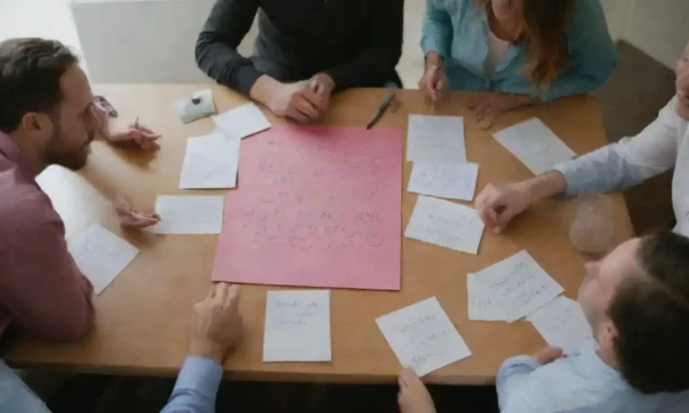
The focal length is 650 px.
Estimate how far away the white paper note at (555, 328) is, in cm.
114.3
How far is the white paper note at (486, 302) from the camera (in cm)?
116.2
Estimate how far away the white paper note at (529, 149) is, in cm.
145.7
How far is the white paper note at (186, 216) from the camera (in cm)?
131.9
